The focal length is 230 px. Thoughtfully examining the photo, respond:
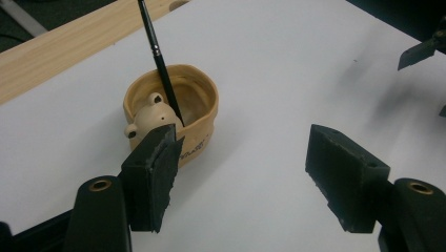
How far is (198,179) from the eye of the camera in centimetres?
23.4

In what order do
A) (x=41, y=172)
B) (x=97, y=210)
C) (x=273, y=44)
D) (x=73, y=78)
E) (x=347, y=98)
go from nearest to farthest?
(x=97, y=210) → (x=41, y=172) → (x=73, y=78) → (x=347, y=98) → (x=273, y=44)

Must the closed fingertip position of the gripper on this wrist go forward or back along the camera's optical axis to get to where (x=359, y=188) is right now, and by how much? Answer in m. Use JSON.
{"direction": "back", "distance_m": 0.043}

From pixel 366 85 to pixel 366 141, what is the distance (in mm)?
98

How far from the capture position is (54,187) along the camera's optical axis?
0.690 ft

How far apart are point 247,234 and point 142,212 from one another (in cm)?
17.2

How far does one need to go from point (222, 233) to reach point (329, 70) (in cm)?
27.6

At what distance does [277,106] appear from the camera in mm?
295

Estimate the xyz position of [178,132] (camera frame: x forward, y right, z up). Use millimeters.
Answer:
(171, -34, -5)

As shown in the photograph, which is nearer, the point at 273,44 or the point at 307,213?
the point at 307,213

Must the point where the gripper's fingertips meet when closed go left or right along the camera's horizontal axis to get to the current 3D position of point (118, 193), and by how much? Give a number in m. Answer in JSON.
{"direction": "left", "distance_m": 0.039}

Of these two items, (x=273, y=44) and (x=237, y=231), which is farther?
(x=273, y=44)

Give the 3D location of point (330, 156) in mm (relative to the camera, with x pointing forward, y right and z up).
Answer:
(85, 40, -11)

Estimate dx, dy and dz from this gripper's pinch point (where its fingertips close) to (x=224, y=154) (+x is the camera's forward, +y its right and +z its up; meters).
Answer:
(0.139, -0.008, -0.024)

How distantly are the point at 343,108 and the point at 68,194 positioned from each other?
0.334 metres

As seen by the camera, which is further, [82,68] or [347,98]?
[347,98]

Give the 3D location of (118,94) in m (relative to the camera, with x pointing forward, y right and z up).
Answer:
(0.268, -0.124, 0.038)

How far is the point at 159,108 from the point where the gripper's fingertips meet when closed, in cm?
6.5

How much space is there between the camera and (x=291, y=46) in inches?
13.91

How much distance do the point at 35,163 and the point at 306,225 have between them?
0.895 ft

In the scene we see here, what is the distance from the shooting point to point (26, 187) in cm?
20.7

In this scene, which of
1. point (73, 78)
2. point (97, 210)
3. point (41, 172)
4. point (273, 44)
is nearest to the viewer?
point (97, 210)

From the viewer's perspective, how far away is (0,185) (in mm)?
205

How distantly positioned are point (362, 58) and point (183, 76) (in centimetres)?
31.0

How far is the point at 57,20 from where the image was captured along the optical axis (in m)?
1.160

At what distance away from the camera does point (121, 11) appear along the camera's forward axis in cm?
36.6

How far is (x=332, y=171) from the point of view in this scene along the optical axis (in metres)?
0.083
